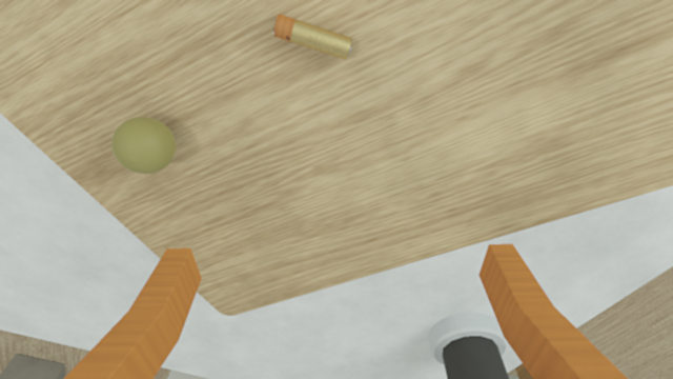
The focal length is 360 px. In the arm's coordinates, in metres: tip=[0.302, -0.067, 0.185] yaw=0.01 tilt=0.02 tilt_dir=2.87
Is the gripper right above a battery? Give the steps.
Battery: at (312, 37)
Going straight down, the gripper lands at: (342, 83)
Offset right in the image ≈ -0.019 m
Offset up in the image ≈ 0.035 m
Image right, in the arm's axes = (cos(yaw), sin(yaw)) = (cos(0.01), sin(0.01)) = (1.000, 0.010)
Image up, in the arm's axes = (-sin(yaw), cos(yaw)) = (-0.010, 1.000)
Move = offset right × image right + offset up × image up = -0.019 × (1.000, 0.010) + 0.035 × (-0.010, 1.000) = (-0.019, 0.035) m
Target = tip + move = (0.302, -0.067) + (-0.019, 0.035) = (0.283, -0.032) m
Length of the move = √((-0.019)² + 0.035²) = 0.040 m
Lined up (within 0.02 m)? 0.040 ≥ 0.02, so no
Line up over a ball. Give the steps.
Ball: at (143, 145)
Going straight down, the gripper lands at: (342, 83)
Offset right in the image ≈ -0.139 m
Offset up in the image ≈ -0.031 m
Image right, in the arm's axes = (cos(yaw), sin(yaw)) = (cos(0.01), sin(0.01)) = (1.000, 0.010)
Image up, in the arm's axes = (-sin(yaw), cos(yaw)) = (-0.010, 1.000)
Move = offset right × image right + offset up × image up = -0.139 × (1.000, 0.010) + (-0.031) × (-0.010, 1.000) = (-0.139, -0.032) m
Target = tip + move = (0.302, -0.067) + (-0.139, -0.032) = (0.163, -0.099) m
Length of the move = √((-0.139)² + (-0.032)²) = 0.143 m
Already lined up (within 0.02 m)? 0.143 ≥ 0.02, so no
